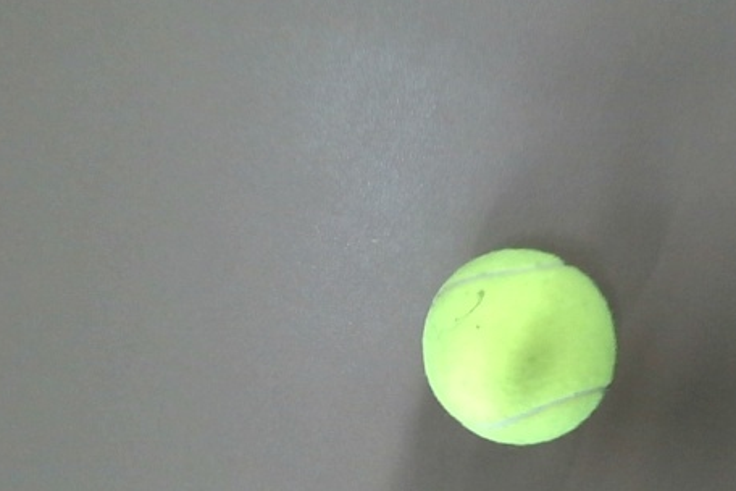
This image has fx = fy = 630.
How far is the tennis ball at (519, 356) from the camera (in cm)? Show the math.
Physical size ≈ 6.6 cm
Endpoints: (519, 249), (519, 443)
Apparent size = 443 - 249 = 194 px
Depth = focal length · physical size / apparent size = 630 · 6.6 / 194 = 21.4 cm
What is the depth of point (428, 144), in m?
0.24
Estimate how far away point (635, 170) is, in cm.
23.6
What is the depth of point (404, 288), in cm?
24.7
